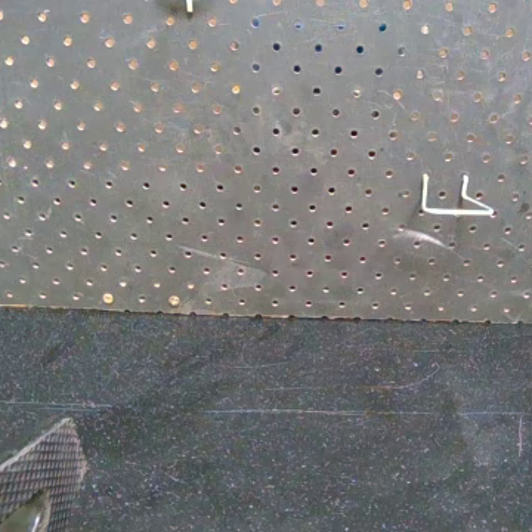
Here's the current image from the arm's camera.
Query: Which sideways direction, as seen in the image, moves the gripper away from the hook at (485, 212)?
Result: left
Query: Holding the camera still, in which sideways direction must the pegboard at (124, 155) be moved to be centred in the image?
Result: right
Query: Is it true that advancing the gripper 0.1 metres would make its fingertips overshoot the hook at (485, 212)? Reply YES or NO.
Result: NO
